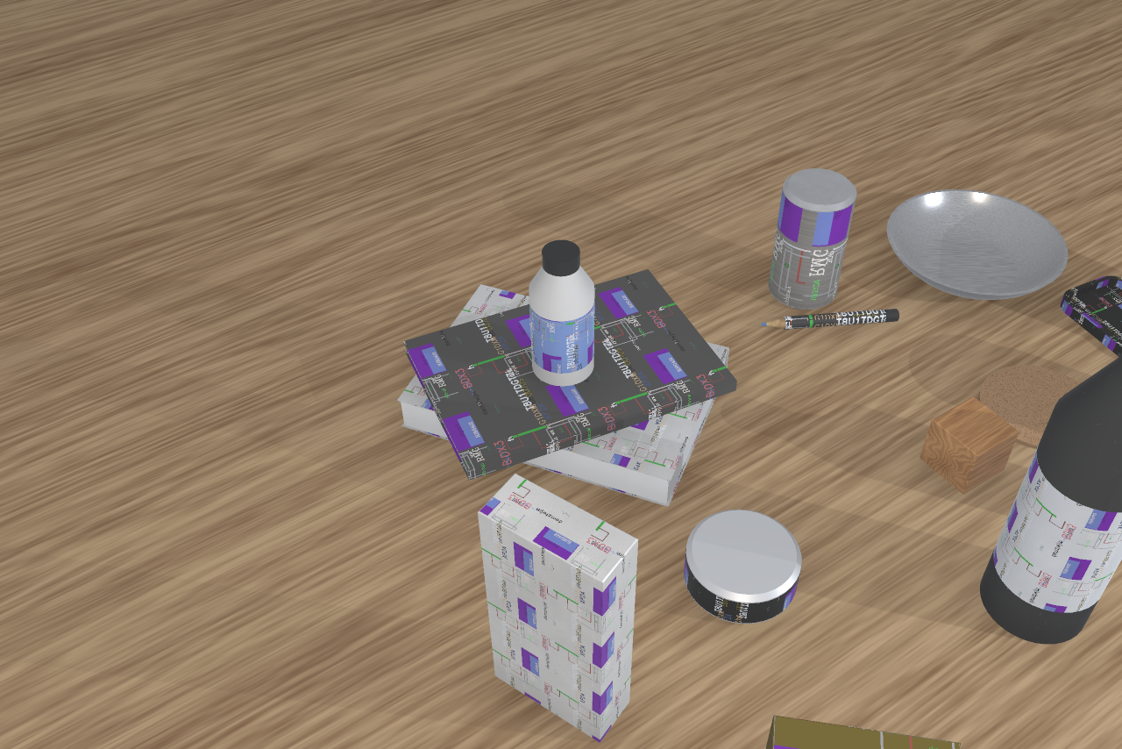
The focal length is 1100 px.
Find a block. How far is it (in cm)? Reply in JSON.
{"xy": [969, 445], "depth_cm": 86.7}
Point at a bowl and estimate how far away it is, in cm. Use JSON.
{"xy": [976, 244], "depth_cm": 112.3}
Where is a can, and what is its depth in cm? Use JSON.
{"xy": [811, 238], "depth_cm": 99.7}
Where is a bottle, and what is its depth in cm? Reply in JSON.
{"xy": [562, 317], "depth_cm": 87.3}
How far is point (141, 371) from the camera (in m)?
1.012
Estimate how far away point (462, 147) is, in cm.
127.4
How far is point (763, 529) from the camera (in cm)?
82.7
